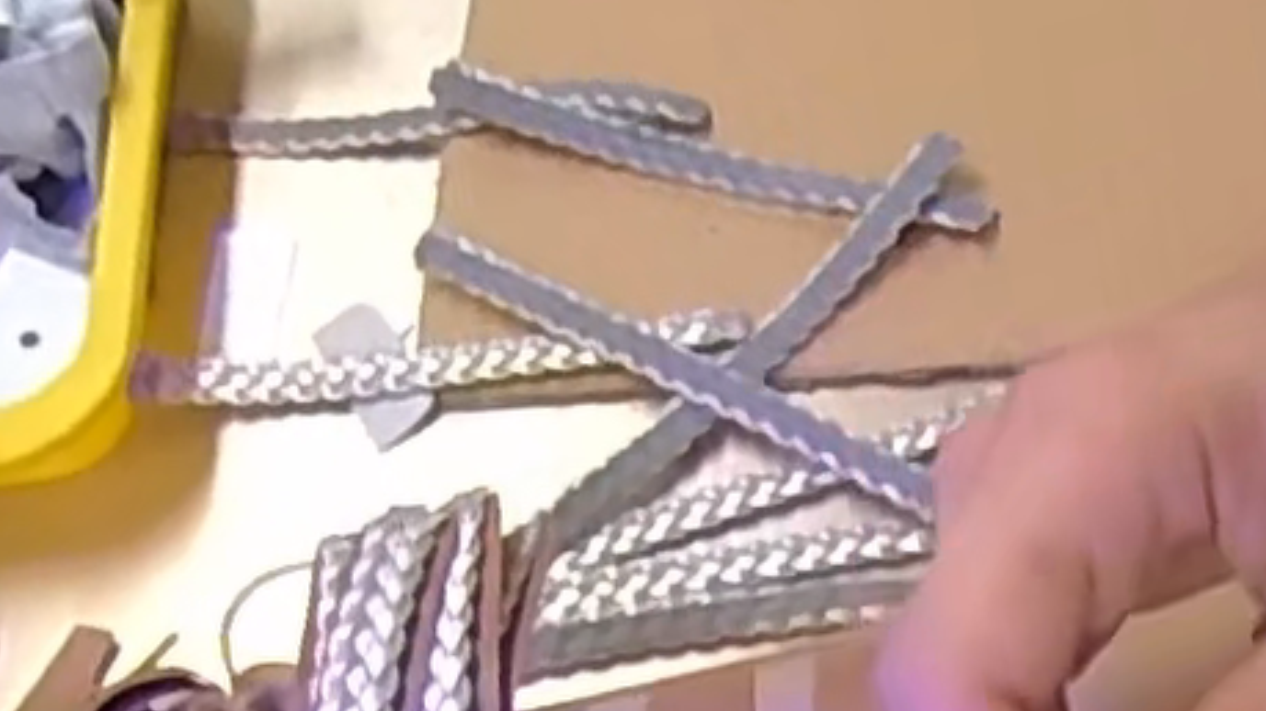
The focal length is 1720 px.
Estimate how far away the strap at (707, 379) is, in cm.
46.9
